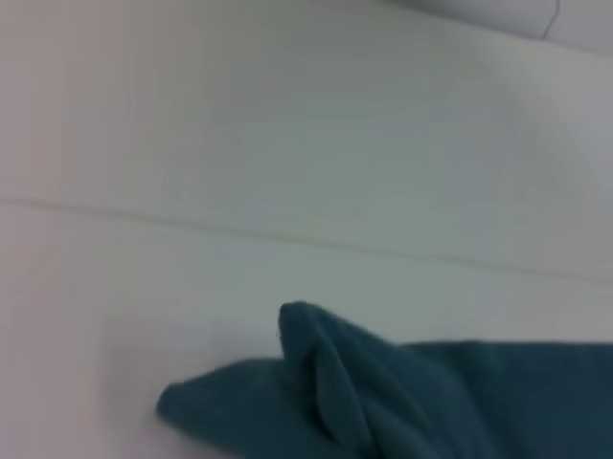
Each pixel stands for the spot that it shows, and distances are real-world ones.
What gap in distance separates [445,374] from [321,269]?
9.5 centimetres

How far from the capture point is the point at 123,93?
0.45 metres

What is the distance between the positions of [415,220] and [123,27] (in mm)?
329

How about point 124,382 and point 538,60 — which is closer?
point 124,382

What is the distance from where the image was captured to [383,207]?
434 mm

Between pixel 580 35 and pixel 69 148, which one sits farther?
pixel 580 35

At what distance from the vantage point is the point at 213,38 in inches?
23.15

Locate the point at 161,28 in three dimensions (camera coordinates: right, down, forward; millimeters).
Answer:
(-135, -200, 571)

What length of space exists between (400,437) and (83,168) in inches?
9.71

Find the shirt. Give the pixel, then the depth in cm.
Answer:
[364, 393], 29.6 cm

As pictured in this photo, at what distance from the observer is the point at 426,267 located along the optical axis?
39.1cm

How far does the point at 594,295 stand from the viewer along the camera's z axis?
421mm

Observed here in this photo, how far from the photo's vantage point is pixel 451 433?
0.953 feet

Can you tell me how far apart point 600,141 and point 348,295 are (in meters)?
0.47

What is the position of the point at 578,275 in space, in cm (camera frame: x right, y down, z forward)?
(20.5, 3.1, 43.5)

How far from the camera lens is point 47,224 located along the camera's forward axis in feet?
1.06

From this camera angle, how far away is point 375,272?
37.1 cm

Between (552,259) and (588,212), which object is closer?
(552,259)
